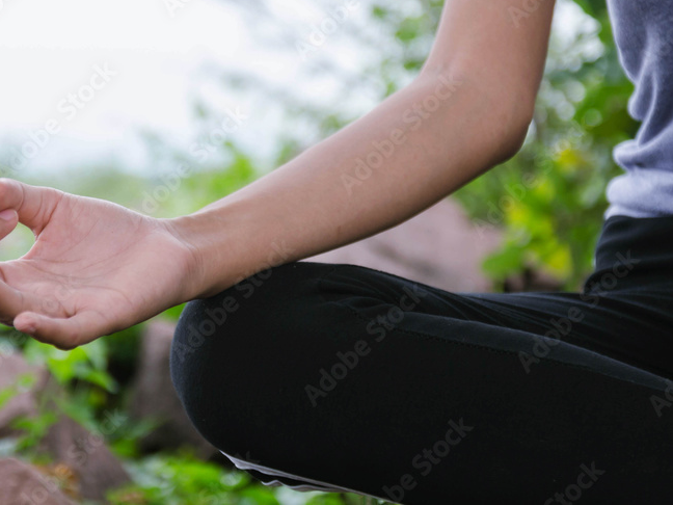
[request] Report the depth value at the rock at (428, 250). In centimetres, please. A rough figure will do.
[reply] 157 cm
